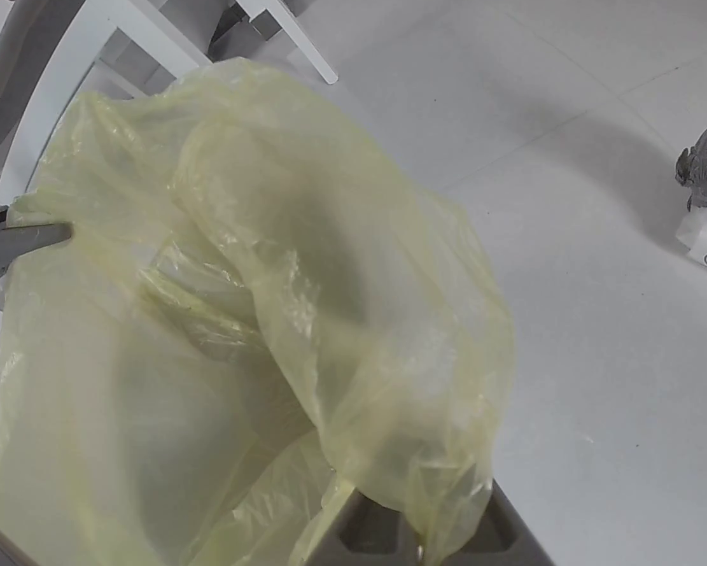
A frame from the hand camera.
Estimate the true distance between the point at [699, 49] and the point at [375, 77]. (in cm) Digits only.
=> 55.8
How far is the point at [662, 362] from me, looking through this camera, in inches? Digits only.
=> 8.2
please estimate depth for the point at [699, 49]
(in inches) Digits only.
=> 8.9
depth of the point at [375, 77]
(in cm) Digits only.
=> 57.3
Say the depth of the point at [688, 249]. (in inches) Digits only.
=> 7.9
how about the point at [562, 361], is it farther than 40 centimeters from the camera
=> No.
